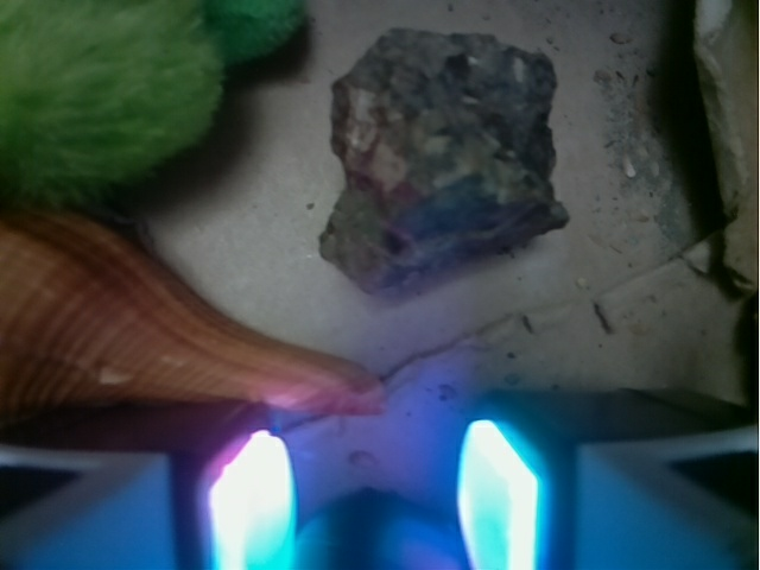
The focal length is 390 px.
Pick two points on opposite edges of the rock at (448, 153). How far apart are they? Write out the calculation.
Physical size: about 3.7 cm
Edge pixels: (440, 282), (457, 33)
Size in the image = sqrt((457 - 440)^2 + (282 - 33)^2) = 250 px
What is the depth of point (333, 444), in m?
0.066
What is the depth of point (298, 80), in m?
0.066
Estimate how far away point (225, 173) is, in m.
0.066
